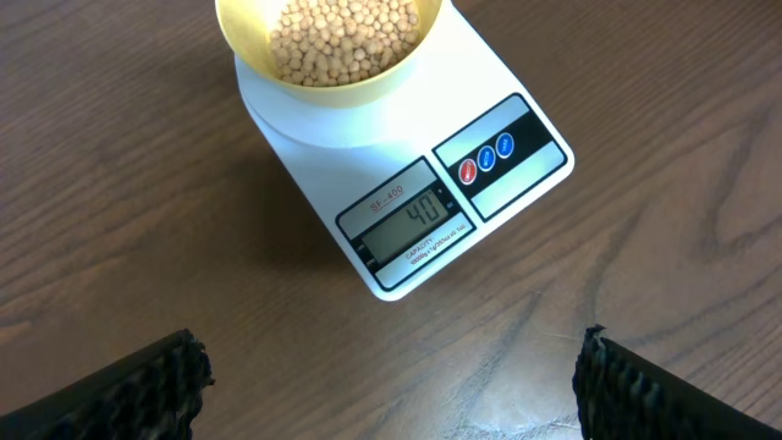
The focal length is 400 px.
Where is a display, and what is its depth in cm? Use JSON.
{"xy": [422, 214], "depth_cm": 24.1}
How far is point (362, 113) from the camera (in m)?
0.23
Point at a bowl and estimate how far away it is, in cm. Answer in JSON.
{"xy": [248, 17], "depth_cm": 21.3}
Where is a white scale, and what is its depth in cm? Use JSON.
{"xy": [419, 165], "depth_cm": 24.3}
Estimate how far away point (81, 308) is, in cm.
25.7
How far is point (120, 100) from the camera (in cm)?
28.7
